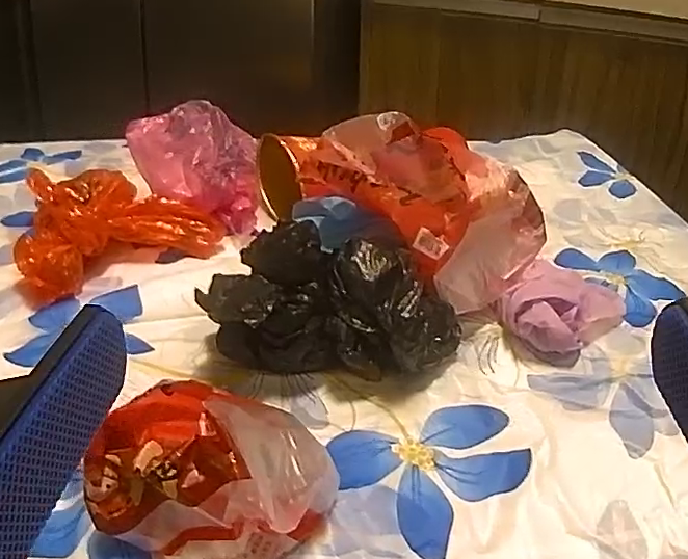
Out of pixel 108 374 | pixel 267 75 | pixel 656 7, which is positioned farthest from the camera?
pixel 267 75

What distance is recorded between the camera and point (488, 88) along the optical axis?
41.33 inches

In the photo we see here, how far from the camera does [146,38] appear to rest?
110.2cm

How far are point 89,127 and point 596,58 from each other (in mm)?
1017

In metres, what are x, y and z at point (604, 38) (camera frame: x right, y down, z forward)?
(0.426, -0.379, 0.931)

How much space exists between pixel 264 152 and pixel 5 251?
0.217m

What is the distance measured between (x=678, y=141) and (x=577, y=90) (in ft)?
0.656

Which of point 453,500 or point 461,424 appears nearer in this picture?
point 453,500

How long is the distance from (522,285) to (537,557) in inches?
6.66

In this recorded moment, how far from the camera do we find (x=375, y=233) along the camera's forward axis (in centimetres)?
34.9

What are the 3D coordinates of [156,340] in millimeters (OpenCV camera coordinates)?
(-110, 39, 369)

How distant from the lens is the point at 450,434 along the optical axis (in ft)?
1.051

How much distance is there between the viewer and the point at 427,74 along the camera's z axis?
1079 millimetres

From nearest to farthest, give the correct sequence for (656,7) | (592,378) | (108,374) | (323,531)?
1. (108,374)
2. (323,531)
3. (592,378)
4. (656,7)

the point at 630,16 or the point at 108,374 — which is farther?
the point at 630,16

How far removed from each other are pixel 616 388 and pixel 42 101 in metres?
1.351

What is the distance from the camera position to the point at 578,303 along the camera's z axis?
36.0 cm

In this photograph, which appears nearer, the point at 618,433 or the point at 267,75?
the point at 618,433

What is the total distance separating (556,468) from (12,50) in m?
1.483

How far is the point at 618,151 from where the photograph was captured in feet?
3.344

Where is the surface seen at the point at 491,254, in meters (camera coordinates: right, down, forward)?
(0.087, -0.014, 0.376)

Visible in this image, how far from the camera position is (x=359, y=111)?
1174 mm

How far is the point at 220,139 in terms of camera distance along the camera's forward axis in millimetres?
478
